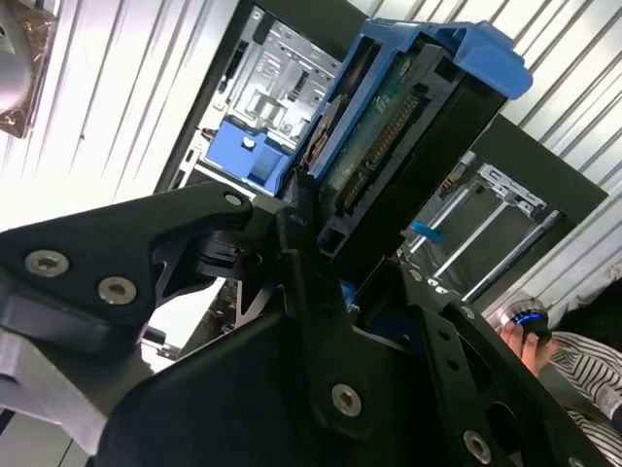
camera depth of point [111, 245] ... 0.075 meters
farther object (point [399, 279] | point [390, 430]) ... point [399, 279]
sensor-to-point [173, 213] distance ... 0.092 meters
